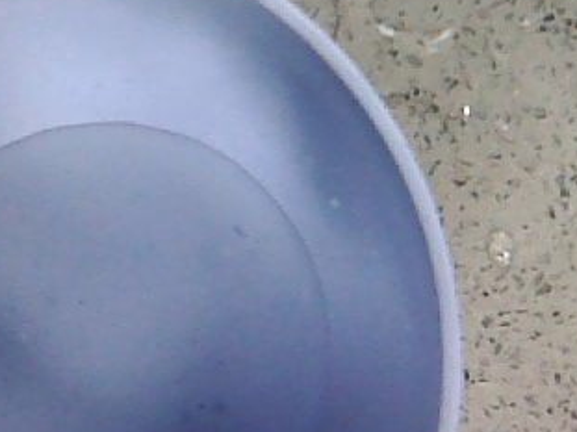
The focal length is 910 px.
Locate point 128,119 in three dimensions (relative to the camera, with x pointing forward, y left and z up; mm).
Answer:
(211, 36, 22)

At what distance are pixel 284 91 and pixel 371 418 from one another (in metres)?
0.064

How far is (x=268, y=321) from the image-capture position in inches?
8.06

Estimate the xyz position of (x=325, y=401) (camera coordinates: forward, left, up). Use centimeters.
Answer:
(19.7, -0.8, -4.1)

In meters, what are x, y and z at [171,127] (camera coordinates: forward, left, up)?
(0.209, 0.027, 0.020)

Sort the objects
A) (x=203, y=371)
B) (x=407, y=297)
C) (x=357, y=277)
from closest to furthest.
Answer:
(x=407, y=297), (x=357, y=277), (x=203, y=371)

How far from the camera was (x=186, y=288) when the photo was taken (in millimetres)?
208

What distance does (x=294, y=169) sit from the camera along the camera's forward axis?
0.630ft

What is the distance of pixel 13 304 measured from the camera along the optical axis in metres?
0.211

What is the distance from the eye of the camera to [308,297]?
203 millimetres

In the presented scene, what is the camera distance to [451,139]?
8.62 inches

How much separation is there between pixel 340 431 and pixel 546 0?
0.375 ft

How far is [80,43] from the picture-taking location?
19.1cm

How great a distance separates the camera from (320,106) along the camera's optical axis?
0.162m

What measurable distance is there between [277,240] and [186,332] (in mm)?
30

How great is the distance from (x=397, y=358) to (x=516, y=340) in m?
0.061

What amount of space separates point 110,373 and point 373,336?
6.8 cm

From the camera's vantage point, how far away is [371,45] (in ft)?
0.734

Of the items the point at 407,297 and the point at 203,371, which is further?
the point at 203,371

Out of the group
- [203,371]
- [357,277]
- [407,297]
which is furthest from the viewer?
[203,371]

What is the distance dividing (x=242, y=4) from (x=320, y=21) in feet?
0.234

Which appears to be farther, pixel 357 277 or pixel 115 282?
pixel 115 282
